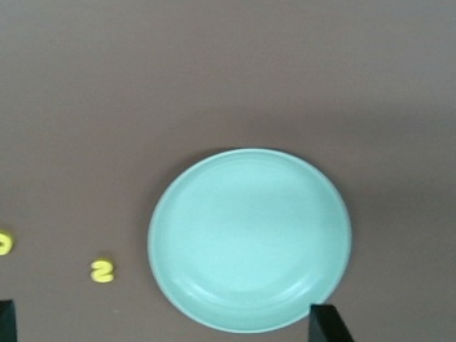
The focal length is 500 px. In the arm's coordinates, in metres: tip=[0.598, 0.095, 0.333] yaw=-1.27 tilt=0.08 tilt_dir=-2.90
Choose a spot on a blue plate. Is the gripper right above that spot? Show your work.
Blue plate: at (250, 237)
Spot straight below the gripper: (187, 127)
Error right in the image ≈ 0.063 m
Error up in the image ≈ -0.116 m
Image right, in the arm's axes = (cos(yaw), sin(yaw)) = (cos(-1.27), sin(-1.27)) = (0.296, -0.955)
Image up, in the arm's axes = (-sin(yaw), cos(yaw)) = (0.955, 0.296)
Move = error right × image right + error up × image up = 0.063 × (0.296, -0.955) + (-0.116) × (0.955, 0.296) = (-0.092, -0.095) m
New position = tip + move = (0.598, 0.095) + (-0.092, -0.095) = (0.506, 0.000) m
Length of the move = √((-0.092)² + (-0.095)²) = 0.132 m
Lined up (within 0.02 m)? 0.132 ≥ 0.02, so no
